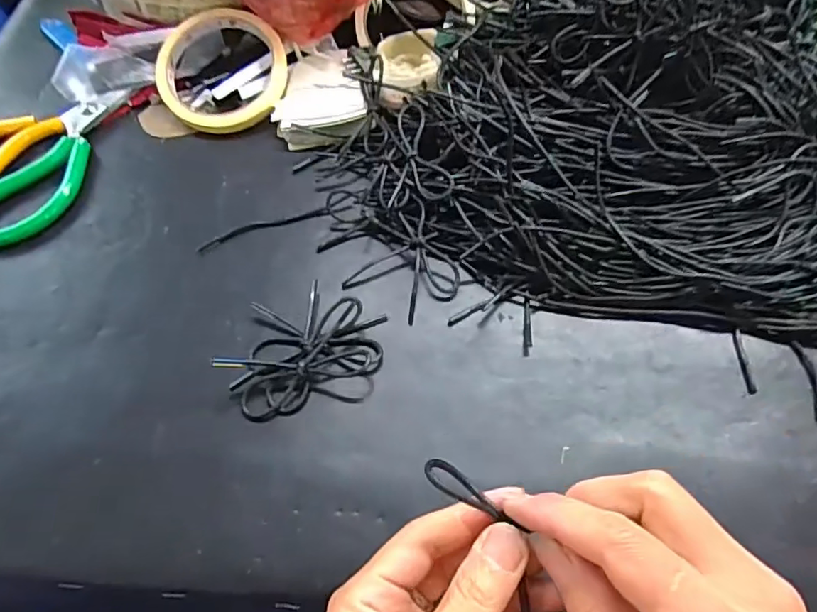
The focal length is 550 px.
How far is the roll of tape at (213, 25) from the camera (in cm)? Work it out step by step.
Edge pixels: (154, 70), (288, 70)
Real size ≈ 9.7 cm
Size in the image = 288 − 154 = 134 px
Depth = focal length × real size / size in the image = 550 × 9.7 / 134 = 39.8 cm
